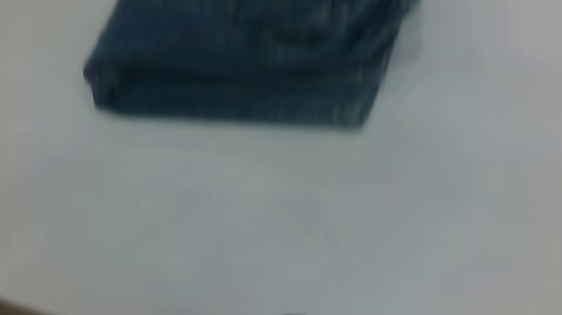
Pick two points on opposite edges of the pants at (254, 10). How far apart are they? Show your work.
Real size ≈ 26.4 cm
Opposite edges: (117, 2), (407, 19)
Apparent size = √((407 - 117)² + (19 - 2)²) = 290 px
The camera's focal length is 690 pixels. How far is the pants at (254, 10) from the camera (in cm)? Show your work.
Distance from the camera = focal length × real size / apparent size = 690 × 26.4 / 290 = 62.8 cm
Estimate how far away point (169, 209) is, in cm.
55.9
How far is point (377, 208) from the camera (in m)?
0.53
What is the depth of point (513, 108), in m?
0.55
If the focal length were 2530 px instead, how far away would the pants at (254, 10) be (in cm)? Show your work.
Distance from the camera = focal length × real size / apparent size = 2530 × 26.4 / 290 = 230.3 cm
